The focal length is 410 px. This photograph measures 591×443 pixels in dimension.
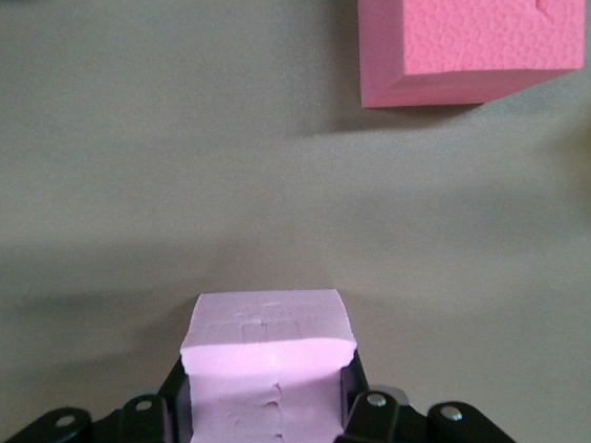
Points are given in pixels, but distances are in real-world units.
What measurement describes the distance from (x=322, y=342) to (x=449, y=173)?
0.104 meters

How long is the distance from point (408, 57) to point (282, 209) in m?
0.087

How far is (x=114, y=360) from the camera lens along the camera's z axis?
18.9 centimetres

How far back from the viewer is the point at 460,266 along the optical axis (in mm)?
196

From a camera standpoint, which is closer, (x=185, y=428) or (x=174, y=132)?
(x=185, y=428)

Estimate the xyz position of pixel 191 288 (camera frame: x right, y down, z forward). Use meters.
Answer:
(-0.048, 0.031, 0.188)

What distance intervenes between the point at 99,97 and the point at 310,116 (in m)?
0.093

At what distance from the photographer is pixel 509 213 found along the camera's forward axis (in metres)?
0.194

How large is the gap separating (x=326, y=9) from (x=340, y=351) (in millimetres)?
143

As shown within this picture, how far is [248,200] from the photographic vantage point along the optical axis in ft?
0.605

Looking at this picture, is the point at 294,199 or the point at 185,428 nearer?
the point at 185,428

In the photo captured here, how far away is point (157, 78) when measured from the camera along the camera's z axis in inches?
6.91

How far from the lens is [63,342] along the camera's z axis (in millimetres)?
187

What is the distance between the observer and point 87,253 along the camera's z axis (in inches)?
7.19

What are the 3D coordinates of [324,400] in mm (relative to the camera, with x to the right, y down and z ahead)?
(10, 61, 138)

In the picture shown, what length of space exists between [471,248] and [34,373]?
21.4 centimetres

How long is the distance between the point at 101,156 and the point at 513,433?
0.244 metres

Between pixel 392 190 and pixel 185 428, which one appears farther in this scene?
pixel 392 190

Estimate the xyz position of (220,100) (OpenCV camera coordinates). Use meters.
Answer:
(-0.033, -0.054, 0.178)

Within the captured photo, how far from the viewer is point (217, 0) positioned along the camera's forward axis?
0.568 ft

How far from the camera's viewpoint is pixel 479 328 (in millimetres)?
200
